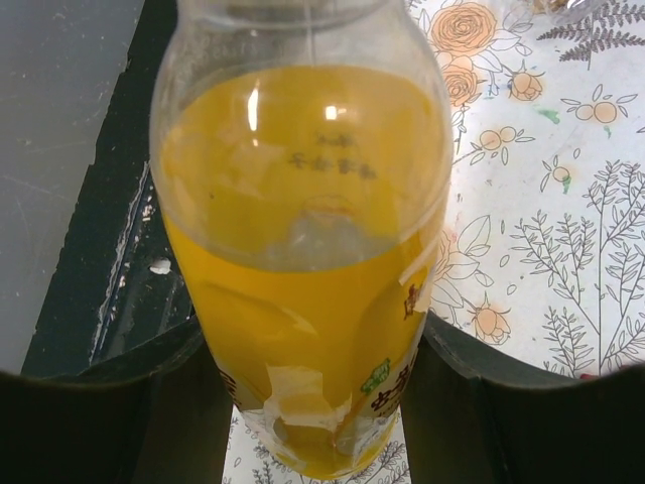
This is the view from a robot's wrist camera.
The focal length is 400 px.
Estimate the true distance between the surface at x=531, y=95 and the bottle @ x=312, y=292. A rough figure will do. 227 mm
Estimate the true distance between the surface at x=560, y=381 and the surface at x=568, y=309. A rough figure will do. 154 mm
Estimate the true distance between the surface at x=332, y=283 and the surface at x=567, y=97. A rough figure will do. 231 mm
